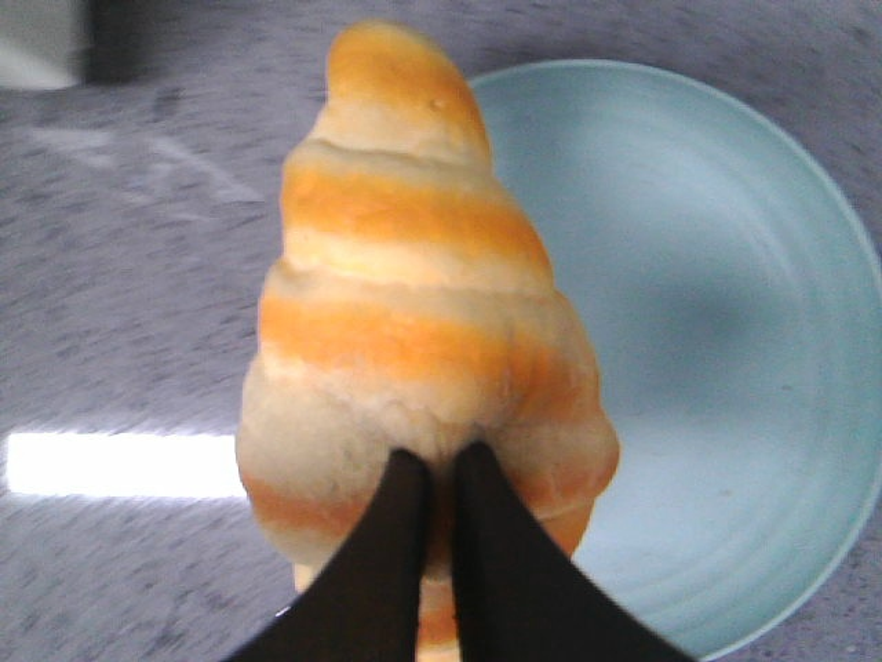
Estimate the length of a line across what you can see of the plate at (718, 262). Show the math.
True size: about 18.5 cm
Edge pixels: (652, 68), (773, 625)
Size in pixels = sqrt((773 - 652)^2 + (625 - 68)^2) = 570 px
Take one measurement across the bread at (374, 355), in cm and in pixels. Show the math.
True size: about 7.1 cm
Edge pixels: (241, 419), (552, 271)
Size in pixels = sqrt((552 - 241)^2 + (419 - 271)^2) = 344 px
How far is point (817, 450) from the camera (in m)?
0.239
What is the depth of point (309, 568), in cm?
12.9
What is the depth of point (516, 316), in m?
0.131
